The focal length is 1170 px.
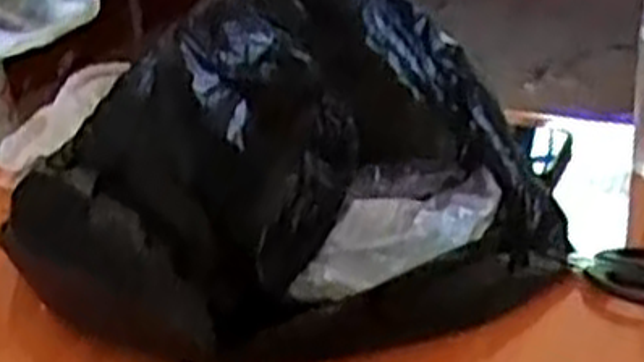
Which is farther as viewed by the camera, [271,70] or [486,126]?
[486,126]

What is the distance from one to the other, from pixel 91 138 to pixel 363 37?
0.180 meters

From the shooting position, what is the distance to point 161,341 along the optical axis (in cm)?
56.7

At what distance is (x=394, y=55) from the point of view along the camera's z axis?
0.725 m

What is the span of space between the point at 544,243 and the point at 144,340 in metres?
0.238

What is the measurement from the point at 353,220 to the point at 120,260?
0.453 feet

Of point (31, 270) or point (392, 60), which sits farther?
point (392, 60)

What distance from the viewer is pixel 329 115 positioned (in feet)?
2.013

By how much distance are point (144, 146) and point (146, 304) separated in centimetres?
16.7

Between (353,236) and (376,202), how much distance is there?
0.092 ft

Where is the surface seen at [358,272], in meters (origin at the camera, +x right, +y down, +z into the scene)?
(0.019, 0.048, 0.616)

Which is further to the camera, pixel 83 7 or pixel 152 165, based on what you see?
pixel 83 7

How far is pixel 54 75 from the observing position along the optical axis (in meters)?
2.822

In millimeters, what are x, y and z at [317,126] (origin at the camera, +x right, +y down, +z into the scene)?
(-2, -29, 618)

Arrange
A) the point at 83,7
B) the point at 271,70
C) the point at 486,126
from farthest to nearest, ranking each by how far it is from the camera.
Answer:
1. the point at 83,7
2. the point at 486,126
3. the point at 271,70

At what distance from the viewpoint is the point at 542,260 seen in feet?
2.150

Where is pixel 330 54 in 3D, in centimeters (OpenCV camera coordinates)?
(0.5, -7.7, 70.8)

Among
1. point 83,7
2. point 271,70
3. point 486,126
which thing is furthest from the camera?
point 83,7

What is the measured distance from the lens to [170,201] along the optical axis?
27.04 inches

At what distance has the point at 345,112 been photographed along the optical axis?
61.2 centimetres

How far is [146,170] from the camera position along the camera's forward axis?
69.9 cm

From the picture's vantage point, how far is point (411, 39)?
712 mm

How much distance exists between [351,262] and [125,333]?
0.124m
